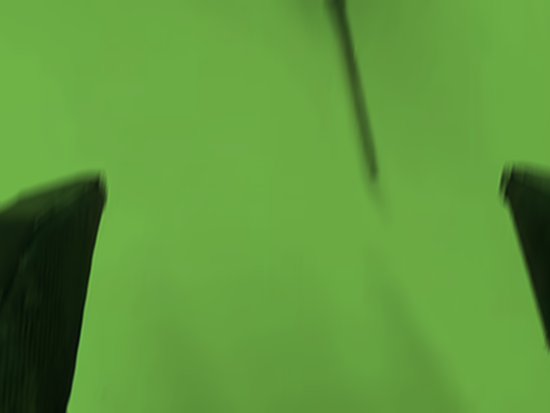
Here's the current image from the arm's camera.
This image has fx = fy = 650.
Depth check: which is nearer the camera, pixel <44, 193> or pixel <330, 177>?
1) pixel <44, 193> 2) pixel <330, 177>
1)
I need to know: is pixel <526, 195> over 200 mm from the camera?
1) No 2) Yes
1)
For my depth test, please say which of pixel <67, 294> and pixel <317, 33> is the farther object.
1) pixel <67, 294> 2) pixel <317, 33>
2)
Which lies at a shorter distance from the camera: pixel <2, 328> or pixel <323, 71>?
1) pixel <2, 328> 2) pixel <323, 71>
1)
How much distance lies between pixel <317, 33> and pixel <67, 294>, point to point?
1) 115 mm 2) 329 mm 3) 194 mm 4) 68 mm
3)
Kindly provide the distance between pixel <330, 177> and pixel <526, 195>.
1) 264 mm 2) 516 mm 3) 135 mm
3)
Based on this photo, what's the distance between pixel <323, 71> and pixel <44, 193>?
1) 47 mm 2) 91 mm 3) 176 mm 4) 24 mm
3)
